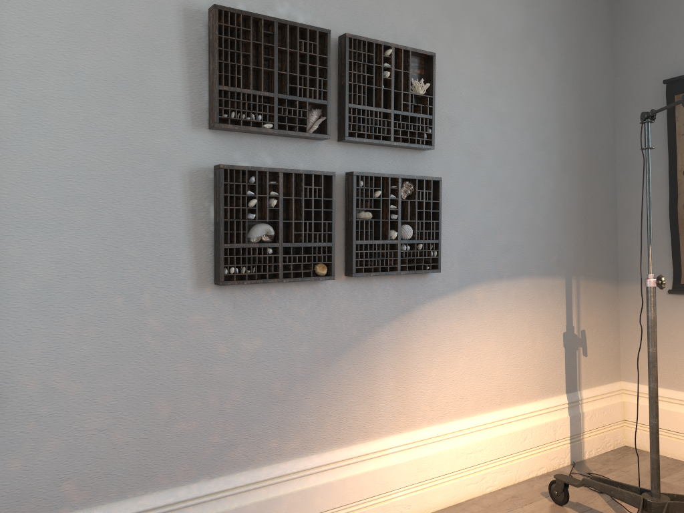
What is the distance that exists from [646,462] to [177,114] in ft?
9.41

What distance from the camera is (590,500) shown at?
8.66ft

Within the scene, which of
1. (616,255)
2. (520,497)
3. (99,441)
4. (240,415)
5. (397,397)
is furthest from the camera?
(616,255)

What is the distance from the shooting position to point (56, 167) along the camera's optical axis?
1799mm

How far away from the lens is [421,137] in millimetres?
2551

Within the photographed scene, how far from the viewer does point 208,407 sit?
2055mm

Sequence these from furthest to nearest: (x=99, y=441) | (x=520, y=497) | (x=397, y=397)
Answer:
(x=520, y=497), (x=397, y=397), (x=99, y=441)

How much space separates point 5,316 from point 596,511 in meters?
2.40

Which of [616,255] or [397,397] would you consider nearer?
[397,397]

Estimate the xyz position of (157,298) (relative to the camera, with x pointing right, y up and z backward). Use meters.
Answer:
(-0.61, -0.15, -1.96)

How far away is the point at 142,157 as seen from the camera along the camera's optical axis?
1942 millimetres

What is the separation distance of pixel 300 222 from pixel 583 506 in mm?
1756

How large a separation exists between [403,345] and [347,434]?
17.4 inches

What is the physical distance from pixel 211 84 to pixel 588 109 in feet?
7.25

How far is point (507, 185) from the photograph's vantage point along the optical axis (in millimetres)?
2913

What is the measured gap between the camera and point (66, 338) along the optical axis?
1.81 metres

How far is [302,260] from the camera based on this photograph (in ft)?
7.21

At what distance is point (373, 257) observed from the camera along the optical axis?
2.38 meters

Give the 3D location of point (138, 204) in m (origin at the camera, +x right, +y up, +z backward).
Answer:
(-0.66, 0.16, -1.93)

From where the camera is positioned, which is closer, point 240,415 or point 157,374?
point 157,374

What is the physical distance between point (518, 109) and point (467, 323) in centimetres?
111

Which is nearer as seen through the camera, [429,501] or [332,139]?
[332,139]

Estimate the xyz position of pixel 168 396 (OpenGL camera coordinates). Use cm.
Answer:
(-58, -48, -198)
